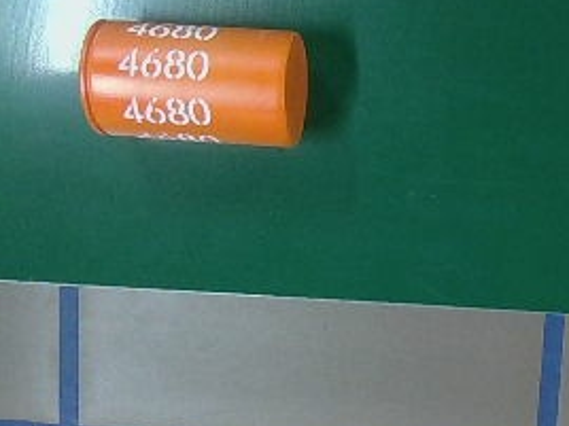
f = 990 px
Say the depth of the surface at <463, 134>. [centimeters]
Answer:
Approximately 40.7 cm.
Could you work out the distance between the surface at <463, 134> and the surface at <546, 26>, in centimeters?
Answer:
Approximately 5.5 cm.
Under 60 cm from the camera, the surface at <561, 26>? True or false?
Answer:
True.
